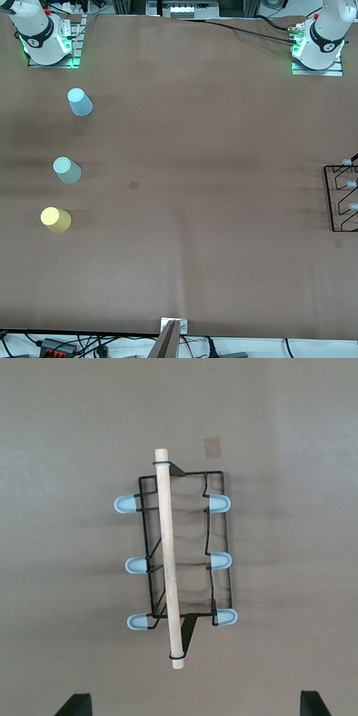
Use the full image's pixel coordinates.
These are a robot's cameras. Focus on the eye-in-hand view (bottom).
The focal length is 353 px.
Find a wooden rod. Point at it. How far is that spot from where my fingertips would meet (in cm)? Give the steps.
Where the fingertips would meet: at (198, 698), depth ~ 16.4 cm
Wooden rod: at (168, 561), depth ~ 37.3 cm
Forward = object depth - fingertip depth = 37.3 - 16.4 = 20.9 cm
Right of the fingertips ~ -4.4 cm
Down from the fingertips ~ -6.6 cm
Straight-line distance = sqrt(forward**2 + right**2 + down**2) = sqrt(20.9**2 + (-4.4)**2 + (-6.6)**2) = 22.4 cm
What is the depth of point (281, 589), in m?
0.57
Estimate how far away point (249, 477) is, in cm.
54.2
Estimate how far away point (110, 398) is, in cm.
52.5
